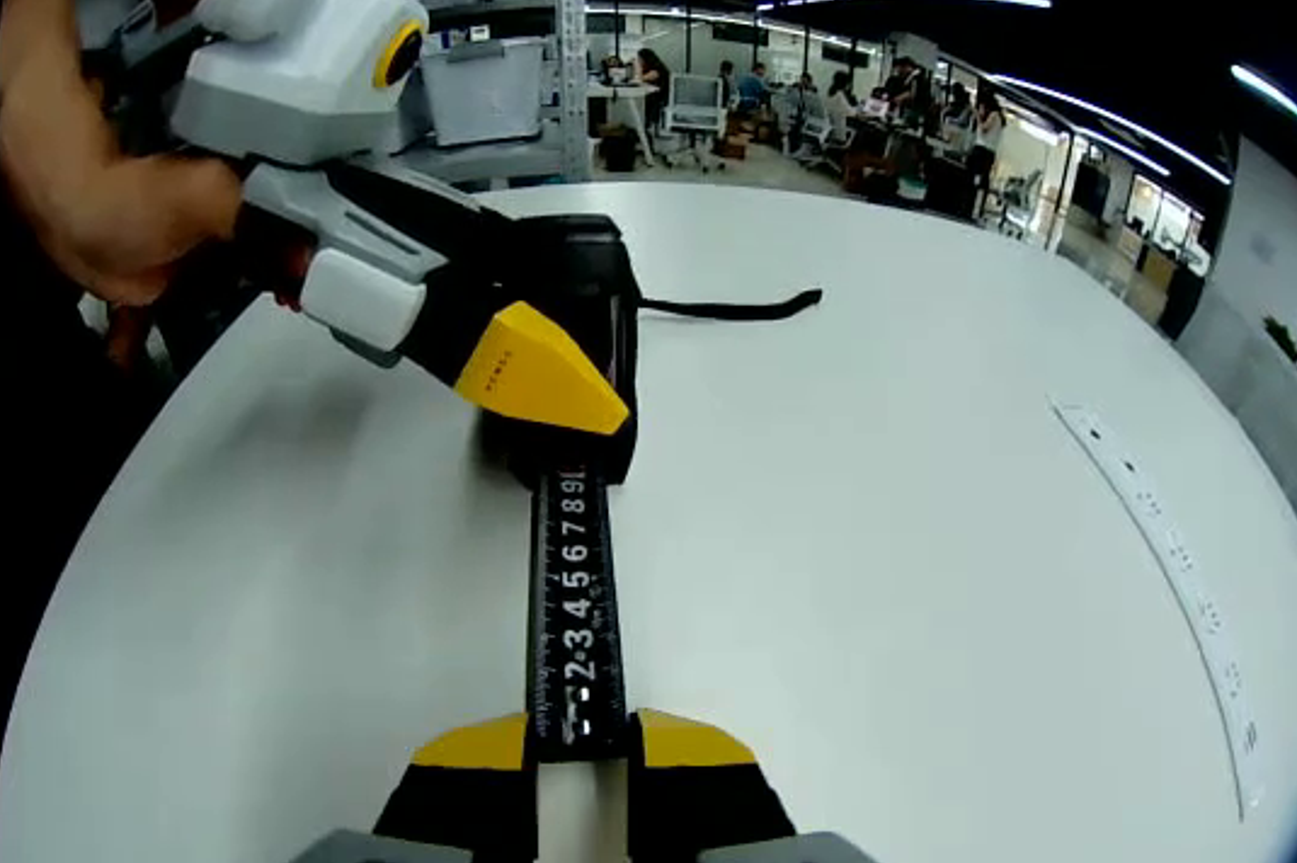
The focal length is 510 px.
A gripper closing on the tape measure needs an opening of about 2 centimetres.
